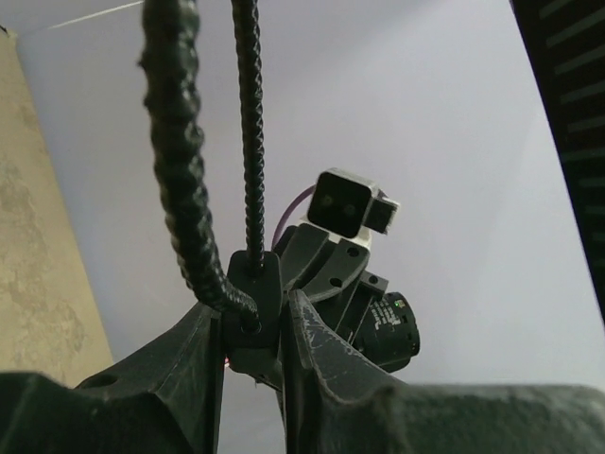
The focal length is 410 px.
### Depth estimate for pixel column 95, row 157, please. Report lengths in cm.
73.4 cm.

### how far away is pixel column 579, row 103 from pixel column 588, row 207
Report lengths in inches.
21.3 in.

